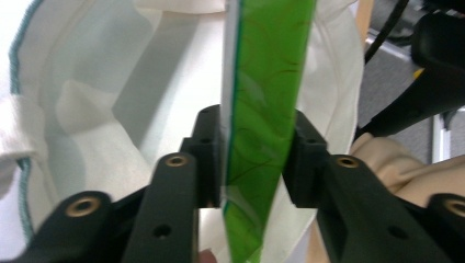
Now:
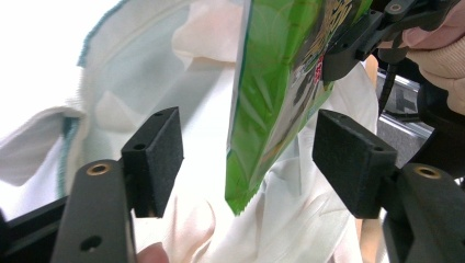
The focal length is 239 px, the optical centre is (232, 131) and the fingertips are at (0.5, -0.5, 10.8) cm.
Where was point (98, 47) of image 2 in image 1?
[32, 52]
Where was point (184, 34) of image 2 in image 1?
out of view
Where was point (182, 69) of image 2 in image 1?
[151, 30]
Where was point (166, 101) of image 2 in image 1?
[139, 70]
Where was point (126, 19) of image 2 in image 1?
[61, 4]
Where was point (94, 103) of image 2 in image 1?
[53, 103]
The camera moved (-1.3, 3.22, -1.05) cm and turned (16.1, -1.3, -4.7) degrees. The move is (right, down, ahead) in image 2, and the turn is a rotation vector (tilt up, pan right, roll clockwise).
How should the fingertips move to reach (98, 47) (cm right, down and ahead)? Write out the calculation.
Match in image 1: (32, 52)
Lens distortion: small
With the camera's turn undone = (32, 52) rotated by (-16.1, 1.3, 4.7) degrees = (56, 108)
Parallax in y = 108 - 47 = 61 px
Pixels from centre = 108 - 131 = -23 px
Depth = (focal length * move down - pixels from centre * move ahead) / parallax = (239 * 3.22 - (-23) * (-1.05)) / 61 = (769.58 - 24.15) / 61 = 745.43 / 61 = 12.2 cm
Right of the camera = (x - centre x) * depth / focal length = (98 - 232) * 12.2 / 239 = -6.8 cm
Down from the camera = (y - centre y) * depth / focal length = (47 - 131) * 12.2 / 239 = -4.3 cm
Offset = (right, down, depth) - fingertips = (-6.8, -4.3, 12.2) - (0.5, -0.5, 10.8) = (-7.3, -3.8, 1.4) cm
Would closing now pinch that exact spot? no
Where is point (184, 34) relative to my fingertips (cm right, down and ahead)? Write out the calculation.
Match in image 1: out of view, so can't triangulate
Depth ≈ 25.1 cm
Right of the camera = (x - centre x) * depth / focal length = (184 - 232) * 25.1 / 239 = -5.0 cm
Down from the camera = (y - centre y) * depth / focal length = (34 - 131) * 25.1 / 239 = -10.2 cm
Offset = (right, down, depth) - fingertips = (-5.0, -10.2, 25.1) - (0.5, -0.5, 10.8) = (-5.5, -9.7, 14.3) cm
Would closing now pinch that exact spot? no
